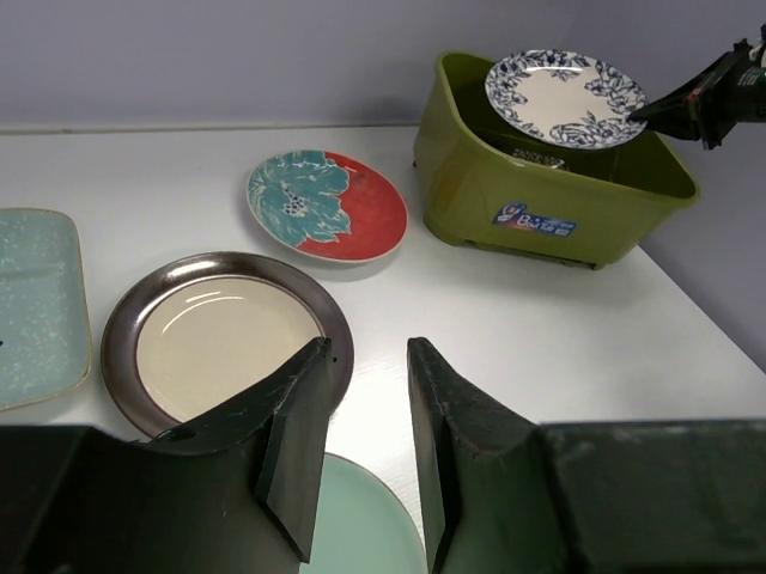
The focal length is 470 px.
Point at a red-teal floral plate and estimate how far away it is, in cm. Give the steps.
Position in the image: (320, 202)
Opposite edges: (248, 187), (406, 223)
Apparent span = sqrt((406 - 248)^2 + (223 - 187)^2) = 162 px
Real span: about 20.7 cm
Distance from the camera = focal length * real span / apparent span = 470 * 20.7 / 162 = 60.1 cm
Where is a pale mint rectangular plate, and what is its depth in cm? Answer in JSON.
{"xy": [43, 311], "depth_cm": 41.2}
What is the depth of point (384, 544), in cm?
38.3
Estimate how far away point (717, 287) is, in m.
0.758
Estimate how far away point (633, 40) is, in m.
0.780
